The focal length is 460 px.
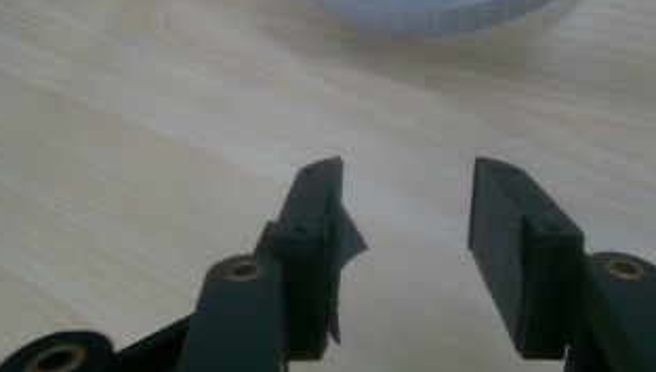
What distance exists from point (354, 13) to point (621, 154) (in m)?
0.126

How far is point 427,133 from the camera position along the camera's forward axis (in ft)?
0.587

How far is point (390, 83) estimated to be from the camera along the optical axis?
0.636 feet

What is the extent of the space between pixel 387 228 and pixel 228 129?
8.8 centimetres

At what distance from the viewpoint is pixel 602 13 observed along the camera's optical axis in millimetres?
178

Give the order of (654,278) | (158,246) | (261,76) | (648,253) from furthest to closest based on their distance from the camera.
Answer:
(261,76) → (158,246) → (648,253) → (654,278)

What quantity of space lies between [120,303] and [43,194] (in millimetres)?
75

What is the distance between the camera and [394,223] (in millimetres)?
168

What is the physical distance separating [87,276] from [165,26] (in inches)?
5.26

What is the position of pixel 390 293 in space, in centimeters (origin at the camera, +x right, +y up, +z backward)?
(2.2, -3.7, -15.9)

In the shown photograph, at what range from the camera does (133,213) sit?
0.203 m

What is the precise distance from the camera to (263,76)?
0.215 m

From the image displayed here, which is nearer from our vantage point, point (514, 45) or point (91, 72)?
point (514, 45)

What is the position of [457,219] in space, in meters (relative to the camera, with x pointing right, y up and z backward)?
(0.047, -0.012, -0.162)

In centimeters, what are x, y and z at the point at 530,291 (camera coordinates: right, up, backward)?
(3.4, -1.7, -7.4)

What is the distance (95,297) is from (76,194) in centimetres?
5.2

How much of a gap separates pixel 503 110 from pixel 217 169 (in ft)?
0.398

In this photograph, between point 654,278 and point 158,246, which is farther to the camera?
point 158,246

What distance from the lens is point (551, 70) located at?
0.573 ft

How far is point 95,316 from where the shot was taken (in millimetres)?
188

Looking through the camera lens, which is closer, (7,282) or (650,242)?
(650,242)

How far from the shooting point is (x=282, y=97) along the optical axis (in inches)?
8.14

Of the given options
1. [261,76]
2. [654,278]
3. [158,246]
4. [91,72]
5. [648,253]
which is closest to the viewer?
[654,278]
